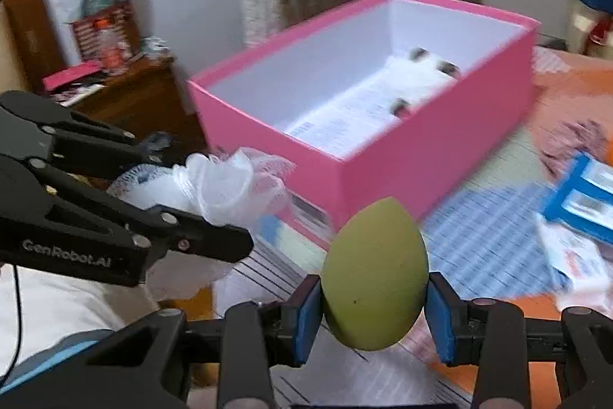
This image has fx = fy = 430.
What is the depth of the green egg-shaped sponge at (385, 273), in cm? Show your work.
Real size ~ 3.4 cm
Edges: (321, 283), (428, 267)
Size in the image = sqrt((428 - 321)**2 + (283 - 267)**2) = 108 px
Depth = focal length * real size / size in the image = 430 * 3.4 / 108 = 13.5 cm
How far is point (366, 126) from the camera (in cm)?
46.3
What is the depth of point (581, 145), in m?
0.37
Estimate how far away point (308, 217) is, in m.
0.32
